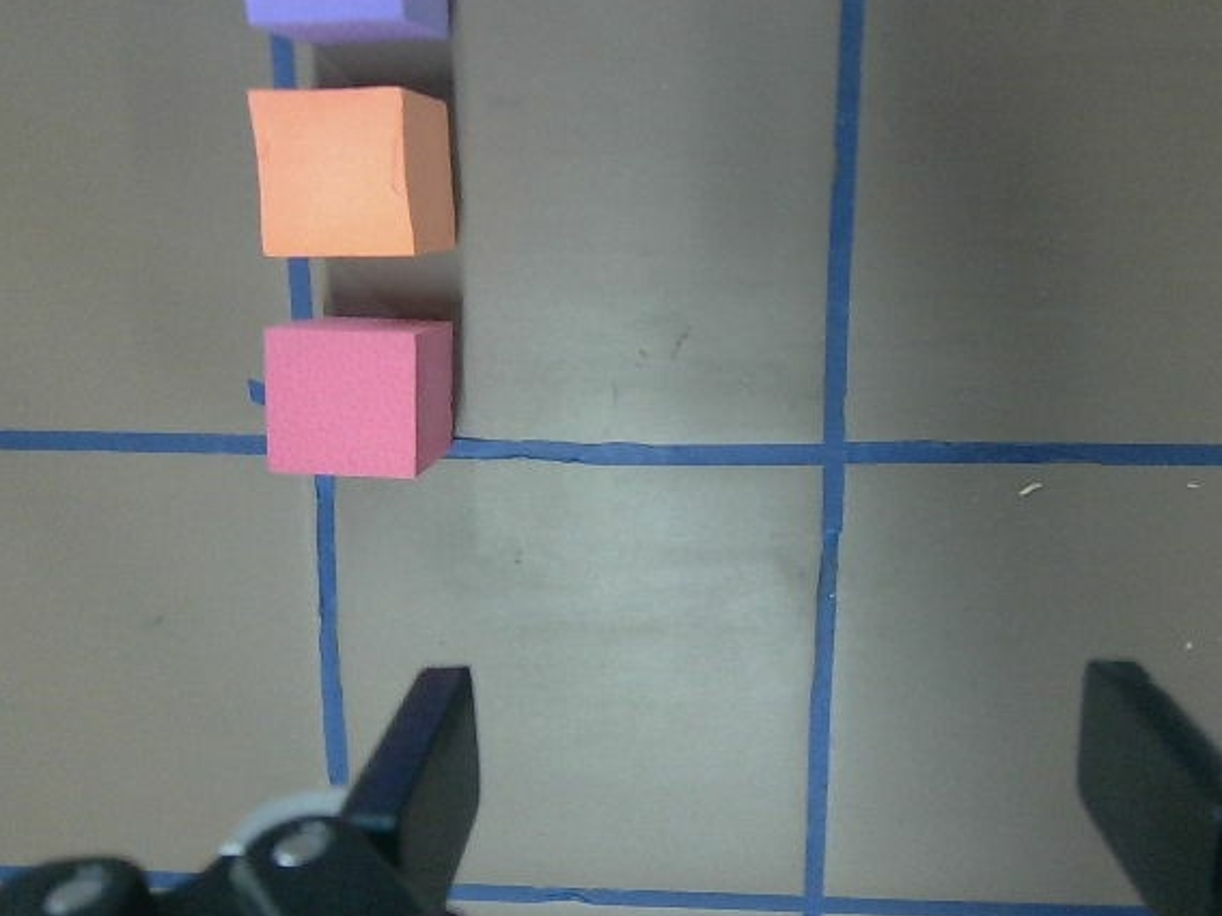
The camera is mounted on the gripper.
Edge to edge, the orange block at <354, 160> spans 7.5 cm.
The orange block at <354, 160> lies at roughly 37.7 cm from the camera.
